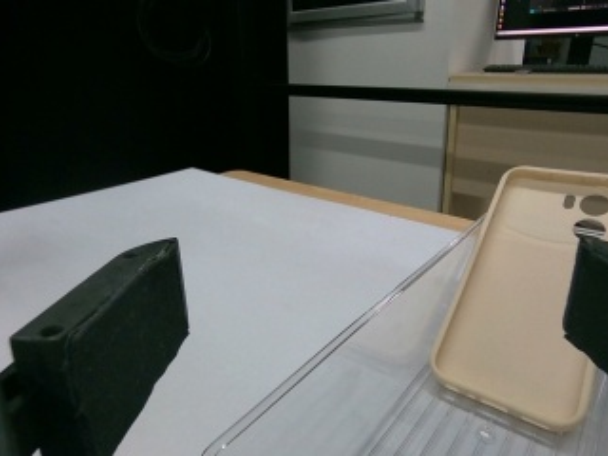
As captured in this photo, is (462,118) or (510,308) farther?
(462,118)

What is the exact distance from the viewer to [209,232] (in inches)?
18.46

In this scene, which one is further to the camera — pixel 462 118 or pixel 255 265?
pixel 462 118

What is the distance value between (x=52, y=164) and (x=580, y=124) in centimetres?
159.8

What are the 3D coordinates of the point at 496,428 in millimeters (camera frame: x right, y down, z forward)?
(97, 101, 198)

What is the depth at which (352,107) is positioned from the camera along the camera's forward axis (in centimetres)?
168.8

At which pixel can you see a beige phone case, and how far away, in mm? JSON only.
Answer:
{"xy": [529, 293], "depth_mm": 235}

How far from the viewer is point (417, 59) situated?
1415 mm

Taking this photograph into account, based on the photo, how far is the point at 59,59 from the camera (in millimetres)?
1283

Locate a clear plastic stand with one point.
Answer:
(365, 380)

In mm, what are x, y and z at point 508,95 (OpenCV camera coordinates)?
(517, -334, 998)

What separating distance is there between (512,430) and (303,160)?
1.824 meters

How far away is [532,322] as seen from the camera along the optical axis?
0.224 metres

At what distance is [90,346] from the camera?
0.064 metres

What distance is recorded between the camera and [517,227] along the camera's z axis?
267 mm

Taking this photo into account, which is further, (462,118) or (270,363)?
(462,118)

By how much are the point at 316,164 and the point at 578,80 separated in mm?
1091

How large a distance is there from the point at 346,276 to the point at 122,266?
287mm

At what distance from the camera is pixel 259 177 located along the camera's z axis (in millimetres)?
759
